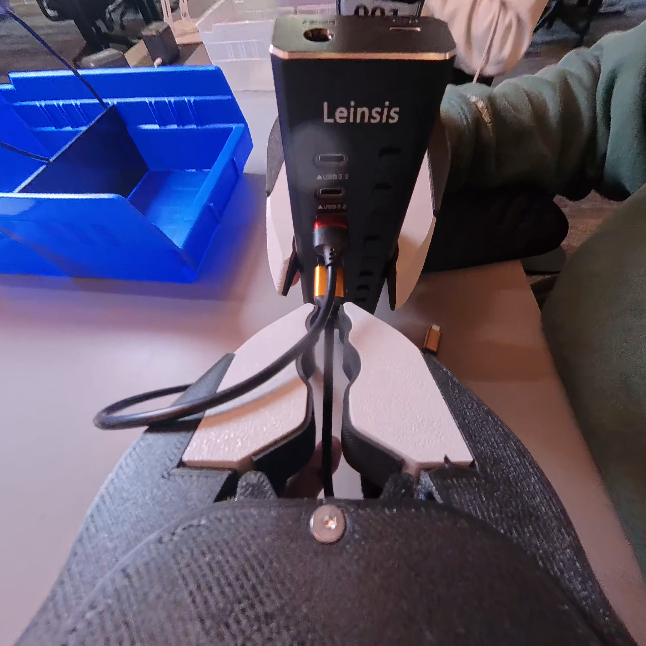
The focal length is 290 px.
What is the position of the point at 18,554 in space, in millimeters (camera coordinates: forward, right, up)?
(178, -185, -141)

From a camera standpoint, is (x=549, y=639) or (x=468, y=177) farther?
(x=468, y=177)

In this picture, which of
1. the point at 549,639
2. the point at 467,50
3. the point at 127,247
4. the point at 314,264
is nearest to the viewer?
the point at 549,639

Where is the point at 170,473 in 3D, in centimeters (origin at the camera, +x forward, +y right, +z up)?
(6.1, -3.2, -3.2)

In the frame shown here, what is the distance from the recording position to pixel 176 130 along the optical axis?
1.138ft

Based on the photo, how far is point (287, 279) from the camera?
16.1 centimetres

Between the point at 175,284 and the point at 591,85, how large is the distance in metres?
0.41

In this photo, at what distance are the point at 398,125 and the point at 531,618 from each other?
11.5 cm

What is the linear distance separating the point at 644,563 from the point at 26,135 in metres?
0.69

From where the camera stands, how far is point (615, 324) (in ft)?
0.57

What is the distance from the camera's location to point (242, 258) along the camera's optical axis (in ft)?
0.97

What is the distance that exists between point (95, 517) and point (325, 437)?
0.10 meters

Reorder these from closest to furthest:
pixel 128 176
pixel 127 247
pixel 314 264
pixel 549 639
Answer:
pixel 549 639
pixel 314 264
pixel 127 247
pixel 128 176

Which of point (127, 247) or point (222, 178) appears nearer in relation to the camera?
point (127, 247)

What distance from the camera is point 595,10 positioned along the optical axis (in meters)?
2.30

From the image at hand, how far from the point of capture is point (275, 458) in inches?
2.64

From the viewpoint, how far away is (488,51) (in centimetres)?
62.6

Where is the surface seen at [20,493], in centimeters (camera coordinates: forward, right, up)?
(19.6, -20.2, -11.4)

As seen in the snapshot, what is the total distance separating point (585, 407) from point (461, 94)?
26.4cm

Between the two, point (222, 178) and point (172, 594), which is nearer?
point (172, 594)

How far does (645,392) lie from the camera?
15.6 cm

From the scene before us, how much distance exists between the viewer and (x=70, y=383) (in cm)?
23.7

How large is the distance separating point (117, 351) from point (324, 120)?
0.833ft
